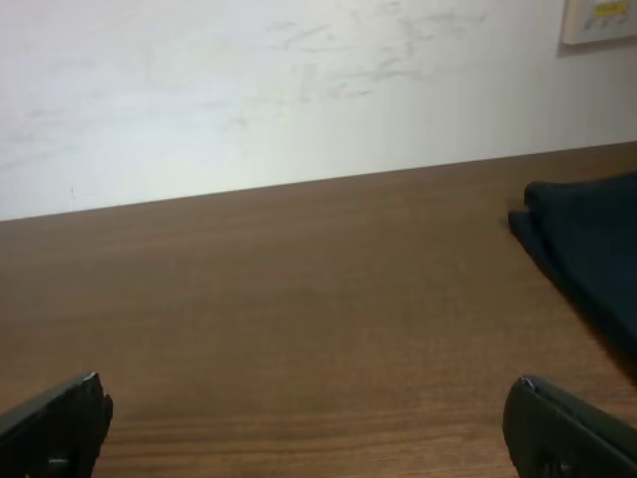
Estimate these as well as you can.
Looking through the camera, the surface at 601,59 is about 56.2 cm away.
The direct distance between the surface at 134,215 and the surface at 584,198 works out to 54.8 cm.
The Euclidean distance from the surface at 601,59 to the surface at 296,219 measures 44.7 cm.
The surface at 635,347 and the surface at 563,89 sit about 42.0 cm from each other.
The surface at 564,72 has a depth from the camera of 56.8 cm.
